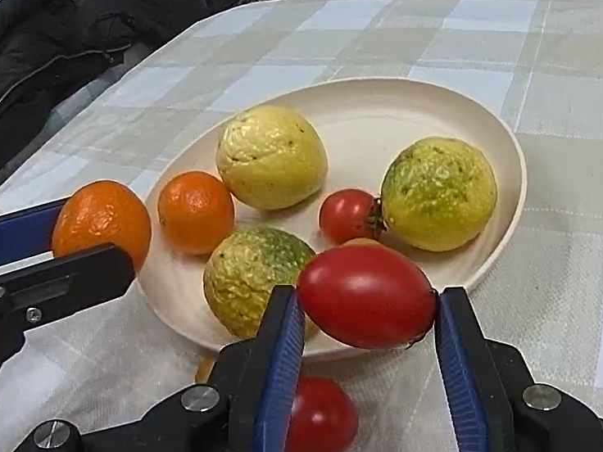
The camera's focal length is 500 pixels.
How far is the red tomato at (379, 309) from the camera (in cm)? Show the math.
Real size: about 2.9 cm
Opposite edges: (322, 252), (413, 342)
Apparent size = sqrt((413 - 322)^2 + (342 - 252)^2) = 128 px
Depth = focal length * real size / apparent size = 500 * 2.9 / 128 = 11.3 cm
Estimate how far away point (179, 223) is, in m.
0.197
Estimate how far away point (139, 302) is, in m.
0.206
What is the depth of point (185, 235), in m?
0.199
